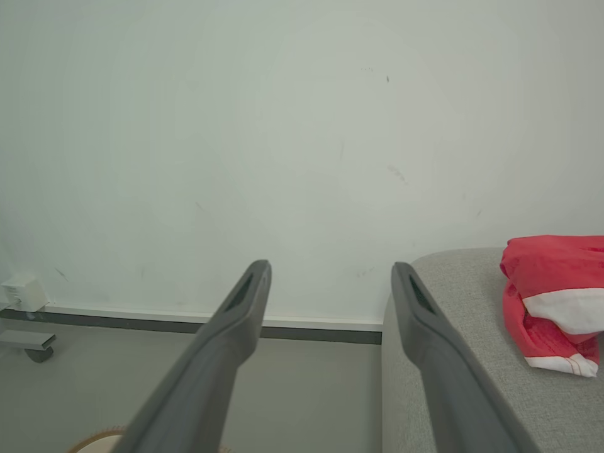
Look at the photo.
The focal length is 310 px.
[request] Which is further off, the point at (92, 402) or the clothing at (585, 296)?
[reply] The point at (92, 402)
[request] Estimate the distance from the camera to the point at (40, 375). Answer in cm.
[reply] 78 cm
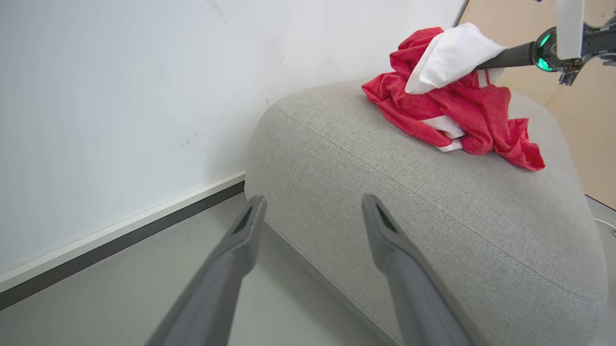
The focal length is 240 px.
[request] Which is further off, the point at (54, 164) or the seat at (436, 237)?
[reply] The point at (54, 164)
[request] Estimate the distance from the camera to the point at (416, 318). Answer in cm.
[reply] 6 cm
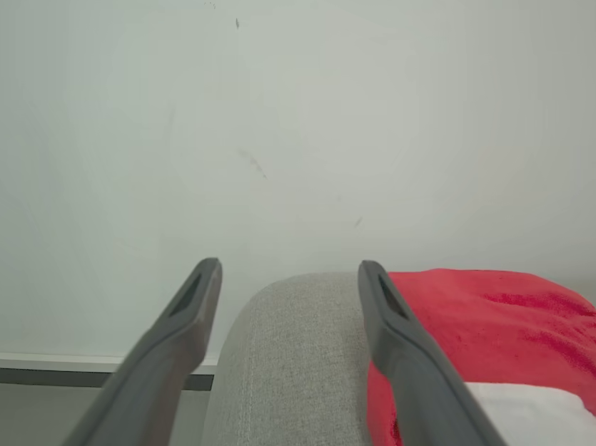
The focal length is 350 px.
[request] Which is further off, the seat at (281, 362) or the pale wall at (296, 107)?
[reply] The pale wall
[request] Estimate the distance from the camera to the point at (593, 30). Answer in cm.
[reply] 44 cm
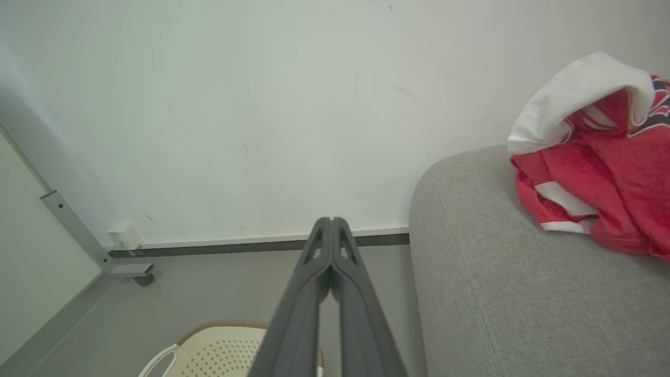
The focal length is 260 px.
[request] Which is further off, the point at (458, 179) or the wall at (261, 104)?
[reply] The wall at (261, 104)
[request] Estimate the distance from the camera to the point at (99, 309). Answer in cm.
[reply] 82 cm
